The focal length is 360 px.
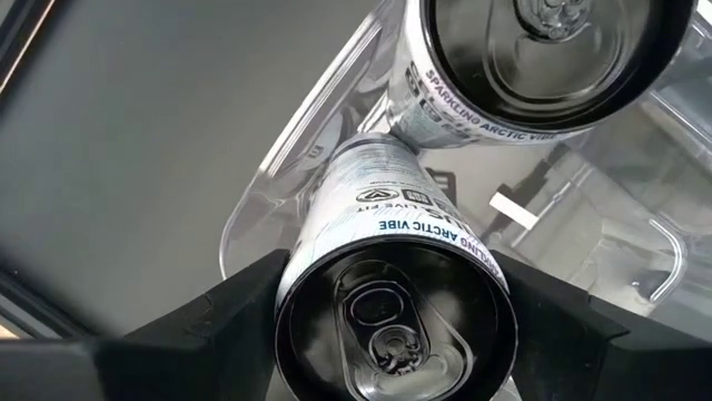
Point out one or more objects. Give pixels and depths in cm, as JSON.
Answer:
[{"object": "dark grey soda can", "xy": [396, 323], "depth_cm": 7.8}]

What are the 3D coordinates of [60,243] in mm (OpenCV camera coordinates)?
(-218, 29, 260)

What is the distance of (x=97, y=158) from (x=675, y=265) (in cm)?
40.6

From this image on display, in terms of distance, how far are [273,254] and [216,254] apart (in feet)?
0.57

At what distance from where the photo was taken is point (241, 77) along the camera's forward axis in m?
0.24

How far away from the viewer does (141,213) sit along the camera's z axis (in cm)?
25.4

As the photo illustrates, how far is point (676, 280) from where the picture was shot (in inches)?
9.62

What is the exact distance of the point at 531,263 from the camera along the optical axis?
24.6 cm

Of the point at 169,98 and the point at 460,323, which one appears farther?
the point at 169,98

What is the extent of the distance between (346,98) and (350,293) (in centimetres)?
16.7

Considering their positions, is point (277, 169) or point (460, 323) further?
point (277, 169)

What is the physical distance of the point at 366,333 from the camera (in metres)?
0.08

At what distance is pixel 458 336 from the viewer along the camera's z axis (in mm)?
80

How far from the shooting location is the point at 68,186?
25.4cm

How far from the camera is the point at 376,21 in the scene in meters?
0.21

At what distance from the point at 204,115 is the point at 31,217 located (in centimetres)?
15.0

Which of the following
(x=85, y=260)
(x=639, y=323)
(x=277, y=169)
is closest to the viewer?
(x=639, y=323)

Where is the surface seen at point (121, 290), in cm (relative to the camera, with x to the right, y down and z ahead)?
(-17.4, 6.3, 26.2)
